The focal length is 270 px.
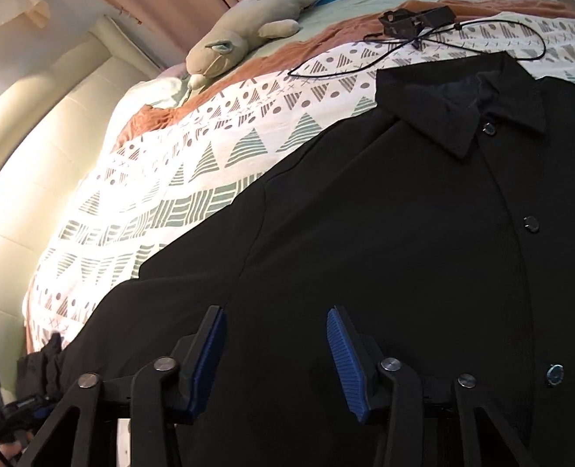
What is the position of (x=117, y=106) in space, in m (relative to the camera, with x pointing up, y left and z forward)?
(0.550, 0.712, 0.886)

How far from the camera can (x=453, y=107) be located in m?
0.189

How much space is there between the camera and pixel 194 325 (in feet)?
0.607

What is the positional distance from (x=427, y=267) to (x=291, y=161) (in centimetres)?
17.6

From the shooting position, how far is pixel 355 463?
95 mm

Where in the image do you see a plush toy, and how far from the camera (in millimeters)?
(253, 26), 690 millimeters

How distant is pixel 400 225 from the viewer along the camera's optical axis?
163 millimetres

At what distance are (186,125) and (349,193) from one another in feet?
1.503

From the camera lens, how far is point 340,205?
194 millimetres

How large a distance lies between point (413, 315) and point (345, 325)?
0.051 meters

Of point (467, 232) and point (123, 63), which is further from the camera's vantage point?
point (123, 63)

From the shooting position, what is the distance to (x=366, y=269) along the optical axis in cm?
15.6

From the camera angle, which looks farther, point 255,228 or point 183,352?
point 255,228

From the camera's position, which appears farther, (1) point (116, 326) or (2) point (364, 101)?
(2) point (364, 101)

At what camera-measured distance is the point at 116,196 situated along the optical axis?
54.2 cm

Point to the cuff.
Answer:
(45,363)

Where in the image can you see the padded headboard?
[21, 162]

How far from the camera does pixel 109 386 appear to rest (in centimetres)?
6.2

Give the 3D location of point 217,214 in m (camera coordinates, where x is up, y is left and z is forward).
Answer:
(0.020, 0.074, 0.280)

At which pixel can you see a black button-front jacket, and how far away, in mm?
[402,227], 161 mm

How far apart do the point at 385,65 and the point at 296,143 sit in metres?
0.185

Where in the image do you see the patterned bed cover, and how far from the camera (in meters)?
(183,180), 0.390 meters

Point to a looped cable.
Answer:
[397, 45]
